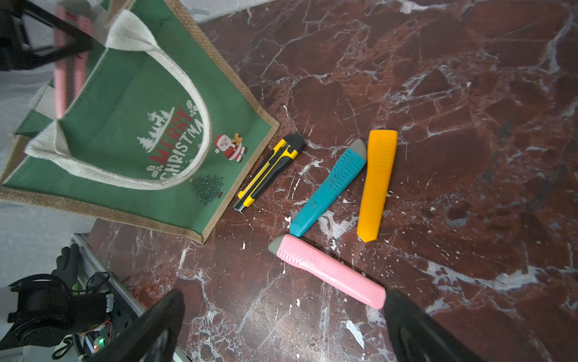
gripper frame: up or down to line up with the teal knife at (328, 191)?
Down
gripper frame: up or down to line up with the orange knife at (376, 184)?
Down
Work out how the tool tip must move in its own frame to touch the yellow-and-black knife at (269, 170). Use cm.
2.4 centimetres to the left, 4.7 centimetres down, 24.6 centimetres forward
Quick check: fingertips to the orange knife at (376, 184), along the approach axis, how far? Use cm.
Around 16.9 centimetres
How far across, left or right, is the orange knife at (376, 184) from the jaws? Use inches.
4.7 inches to the right
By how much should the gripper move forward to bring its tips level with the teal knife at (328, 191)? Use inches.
Around 7.4 inches
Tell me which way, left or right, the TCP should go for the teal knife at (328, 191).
Right
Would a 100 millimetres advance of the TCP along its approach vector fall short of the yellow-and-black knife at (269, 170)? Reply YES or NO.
YES
